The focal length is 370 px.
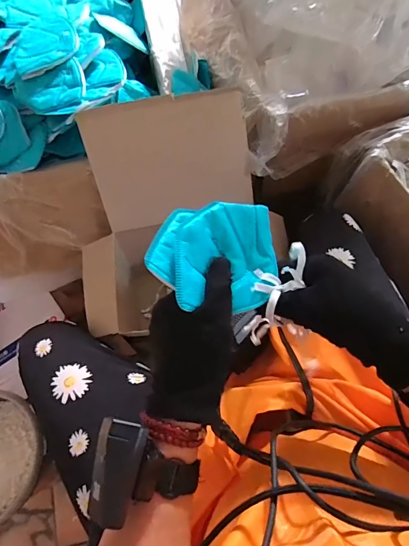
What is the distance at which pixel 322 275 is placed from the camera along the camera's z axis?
327 mm

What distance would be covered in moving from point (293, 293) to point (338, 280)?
0.04m

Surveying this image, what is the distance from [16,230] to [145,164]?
0.25m

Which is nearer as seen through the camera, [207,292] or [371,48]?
[207,292]

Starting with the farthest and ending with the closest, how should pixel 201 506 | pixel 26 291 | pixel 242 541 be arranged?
pixel 26 291 > pixel 201 506 > pixel 242 541

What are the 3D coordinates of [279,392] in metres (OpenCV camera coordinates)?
(0.086, 0.138, 0.418)

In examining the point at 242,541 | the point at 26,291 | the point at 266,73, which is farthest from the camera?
the point at 26,291

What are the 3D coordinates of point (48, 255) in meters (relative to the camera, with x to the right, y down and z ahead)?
(-0.295, -0.032, 0.693)

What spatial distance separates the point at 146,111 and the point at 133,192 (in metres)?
0.13

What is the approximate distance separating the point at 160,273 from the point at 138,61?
0.63 meters

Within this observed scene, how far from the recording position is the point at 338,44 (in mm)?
556

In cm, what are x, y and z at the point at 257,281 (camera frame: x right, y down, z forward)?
(5.0, 0.8, 34.5)

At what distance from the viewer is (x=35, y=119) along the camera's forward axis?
60.3 cm

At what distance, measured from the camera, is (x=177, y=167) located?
0.64 meters

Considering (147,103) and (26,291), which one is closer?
(147,103)

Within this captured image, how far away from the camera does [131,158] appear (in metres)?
0.61

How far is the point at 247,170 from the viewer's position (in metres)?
0.62

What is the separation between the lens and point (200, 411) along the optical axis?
12.17 inches

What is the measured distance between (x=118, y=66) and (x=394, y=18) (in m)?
0.45

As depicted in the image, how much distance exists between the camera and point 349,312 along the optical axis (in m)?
0.31

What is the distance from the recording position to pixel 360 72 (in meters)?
0.60

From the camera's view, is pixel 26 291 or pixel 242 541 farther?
pixel 26 291

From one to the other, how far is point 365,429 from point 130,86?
62.0 centimetres
